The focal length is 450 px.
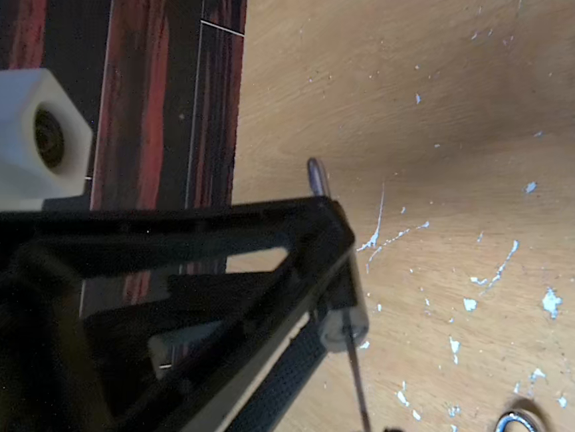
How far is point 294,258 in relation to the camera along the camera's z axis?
0.101 meters

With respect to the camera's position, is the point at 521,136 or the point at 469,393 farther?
the point at 469,393

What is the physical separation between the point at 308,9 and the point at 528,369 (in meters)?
0.373

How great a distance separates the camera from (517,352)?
0.206 meters

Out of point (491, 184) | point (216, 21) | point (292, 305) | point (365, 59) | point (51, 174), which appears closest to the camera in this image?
point (292, 305)

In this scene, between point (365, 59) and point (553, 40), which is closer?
point (553, 40)

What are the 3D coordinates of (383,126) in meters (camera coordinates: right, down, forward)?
(0.073, -0.062, 0.321)

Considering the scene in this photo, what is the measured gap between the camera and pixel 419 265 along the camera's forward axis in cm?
27.6

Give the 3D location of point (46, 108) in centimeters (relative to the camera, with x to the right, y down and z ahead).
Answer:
(-7.3, -3.2, 15.7)

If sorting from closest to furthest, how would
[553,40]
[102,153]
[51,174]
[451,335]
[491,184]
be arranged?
[51,174] → [553,40] → [491,184] → [451,335] → [102,153]

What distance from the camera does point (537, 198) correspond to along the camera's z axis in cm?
20.1

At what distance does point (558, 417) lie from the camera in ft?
0.609

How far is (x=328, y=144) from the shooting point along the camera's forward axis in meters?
0.390

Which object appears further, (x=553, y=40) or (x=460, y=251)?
(x=460, y=251)

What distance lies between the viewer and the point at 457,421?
240 millimetres

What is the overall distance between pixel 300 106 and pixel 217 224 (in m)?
0.357

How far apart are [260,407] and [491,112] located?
7.41 inches

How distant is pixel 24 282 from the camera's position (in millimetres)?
94

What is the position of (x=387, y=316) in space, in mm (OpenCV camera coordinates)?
(70, 64, 300)

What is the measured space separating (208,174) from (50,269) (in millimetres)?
586

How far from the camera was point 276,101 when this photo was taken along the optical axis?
50.3cm

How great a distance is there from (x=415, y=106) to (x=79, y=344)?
0.246 m

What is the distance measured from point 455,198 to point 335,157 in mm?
147
